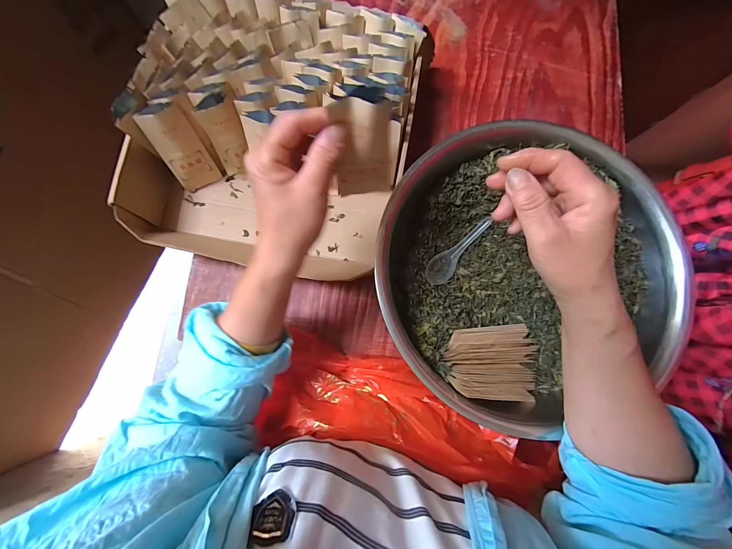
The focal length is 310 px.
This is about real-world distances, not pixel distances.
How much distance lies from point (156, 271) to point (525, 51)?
88.4cm

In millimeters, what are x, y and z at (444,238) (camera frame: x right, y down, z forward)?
(106, -50, 419)

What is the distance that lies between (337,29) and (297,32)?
1.93 inches

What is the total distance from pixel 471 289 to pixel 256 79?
368mm

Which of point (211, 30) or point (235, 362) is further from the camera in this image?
point (211, 30)

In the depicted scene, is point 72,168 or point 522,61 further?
point 72,168

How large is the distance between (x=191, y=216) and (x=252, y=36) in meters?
0.238

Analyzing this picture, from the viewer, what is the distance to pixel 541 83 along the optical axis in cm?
48.1

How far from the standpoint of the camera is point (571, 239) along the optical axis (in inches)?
8.68

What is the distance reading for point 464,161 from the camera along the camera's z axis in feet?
1.246

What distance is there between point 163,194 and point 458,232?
0.405 metres

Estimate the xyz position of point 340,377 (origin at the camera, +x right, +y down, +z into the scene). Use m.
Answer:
(-0.030, 0.123, 0.367)

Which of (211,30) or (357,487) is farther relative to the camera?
(211,30)

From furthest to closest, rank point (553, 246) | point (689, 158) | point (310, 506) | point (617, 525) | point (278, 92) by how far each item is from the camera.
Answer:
point (689, 158)
point (278, 92)
point (617, 525)
point (553, 246)
point (310, 506)

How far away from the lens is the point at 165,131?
1.159 feet

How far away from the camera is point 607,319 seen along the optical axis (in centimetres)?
23.2

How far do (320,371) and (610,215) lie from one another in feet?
1.050

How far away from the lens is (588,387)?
261mm

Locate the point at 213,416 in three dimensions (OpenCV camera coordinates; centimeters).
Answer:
(-13.2, 12.3, 26.7)

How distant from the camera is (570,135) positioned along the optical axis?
354mm

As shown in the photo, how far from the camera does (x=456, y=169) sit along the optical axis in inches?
15.07

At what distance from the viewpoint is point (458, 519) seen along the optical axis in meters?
0.246

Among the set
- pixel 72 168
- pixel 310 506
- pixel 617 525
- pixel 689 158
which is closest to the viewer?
pixel 310 506
